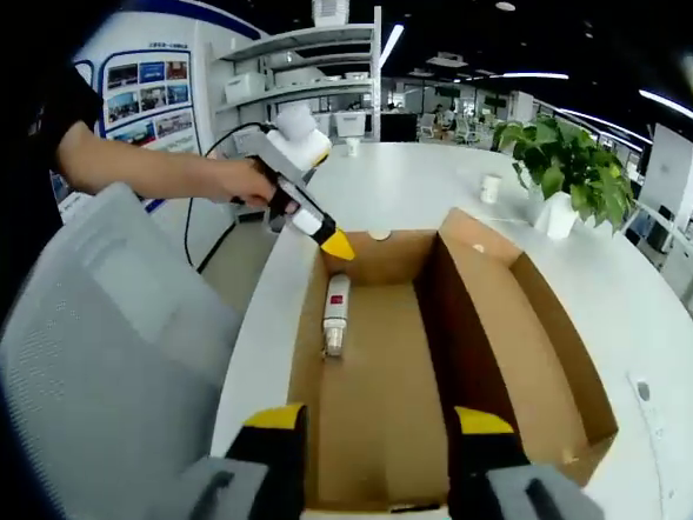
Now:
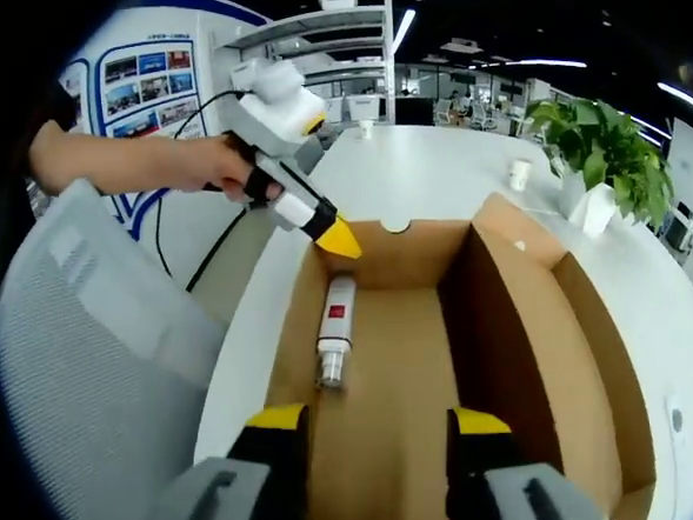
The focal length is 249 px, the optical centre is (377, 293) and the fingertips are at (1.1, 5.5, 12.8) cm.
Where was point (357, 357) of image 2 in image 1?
[352, 335]
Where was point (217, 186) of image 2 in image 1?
[242, 200]
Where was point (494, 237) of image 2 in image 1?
[456, 243]
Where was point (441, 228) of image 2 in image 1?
[415, 236]
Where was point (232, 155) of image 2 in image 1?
[261, 178]
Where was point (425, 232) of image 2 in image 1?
[402, 239]
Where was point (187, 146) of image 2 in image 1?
[219, 165]
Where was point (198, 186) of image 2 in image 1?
[227, 199]
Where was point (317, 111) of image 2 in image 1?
[325, 147]
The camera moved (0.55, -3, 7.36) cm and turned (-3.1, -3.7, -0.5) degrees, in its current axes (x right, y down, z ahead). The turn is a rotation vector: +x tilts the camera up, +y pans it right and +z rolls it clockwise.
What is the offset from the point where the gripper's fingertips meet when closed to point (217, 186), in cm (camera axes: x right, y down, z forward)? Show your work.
Match in image 1: (242, 200)
Lens distortion: too large to triangulate
Estimated depth: about 18.5 cm
Right of the camera: about -15.3 cm
Down from the camera: about -10.2 cm
From the fingertips = (right, down, depth) - fingertips = (-15.3, -10.2, 18.5) - (1.1, 5.5, 12.8) = (-16.4, -15.7, 5.7) cm
Between the fingers? no
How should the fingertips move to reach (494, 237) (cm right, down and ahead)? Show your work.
Match in image 1: (456, 243)
Lens distortion: too large to triangulate
Estimated depth: about 22.4 cm
Right of the camera: about 11.7 cm
Down from the camera: about -5.6 cm
From the fingertips = (right, down, depth) - fingertips = (11.7, -5.6, 22.4) - (1.1, 5.5, 12.8) = (10.6, -11.1, 9.6) cm
Between the fingers? no
